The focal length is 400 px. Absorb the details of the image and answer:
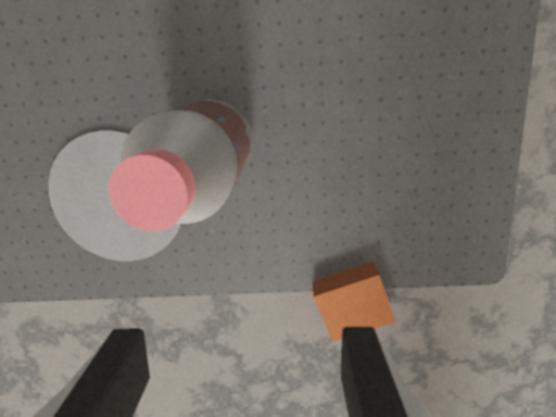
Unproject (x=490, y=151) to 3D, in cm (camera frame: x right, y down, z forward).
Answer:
(14.1, -3.8, 26.6)

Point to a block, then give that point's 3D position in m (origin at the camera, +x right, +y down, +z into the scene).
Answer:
[353, 300], at (0.053, 0.065, 0.282)

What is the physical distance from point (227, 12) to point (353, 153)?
0.392 ft

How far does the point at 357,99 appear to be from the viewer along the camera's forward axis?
25.9 cm

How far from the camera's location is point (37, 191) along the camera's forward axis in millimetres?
289

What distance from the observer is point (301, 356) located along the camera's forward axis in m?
0.33

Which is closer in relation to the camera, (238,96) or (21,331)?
(238,96)

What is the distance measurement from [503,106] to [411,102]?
5.9 cm

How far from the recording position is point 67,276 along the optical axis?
0.31 metres

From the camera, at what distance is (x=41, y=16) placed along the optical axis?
251 millimetres

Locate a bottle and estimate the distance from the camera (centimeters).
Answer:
[180,165], 15.4 centimeters

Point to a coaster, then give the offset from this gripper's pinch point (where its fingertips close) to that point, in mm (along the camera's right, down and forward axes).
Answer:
[91, 201], offset (-124, -41, 187)

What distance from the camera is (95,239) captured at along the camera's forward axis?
0.966 feet

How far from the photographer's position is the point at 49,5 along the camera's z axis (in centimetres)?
24.9

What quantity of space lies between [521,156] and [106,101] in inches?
10.98

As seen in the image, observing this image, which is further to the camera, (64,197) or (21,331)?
(21,331)

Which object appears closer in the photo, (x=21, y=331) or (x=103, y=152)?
(x=103, y=152)

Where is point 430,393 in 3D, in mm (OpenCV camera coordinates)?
(127, 154, 332)

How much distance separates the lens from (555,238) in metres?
0.28

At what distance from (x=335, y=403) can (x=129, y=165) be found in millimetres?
284
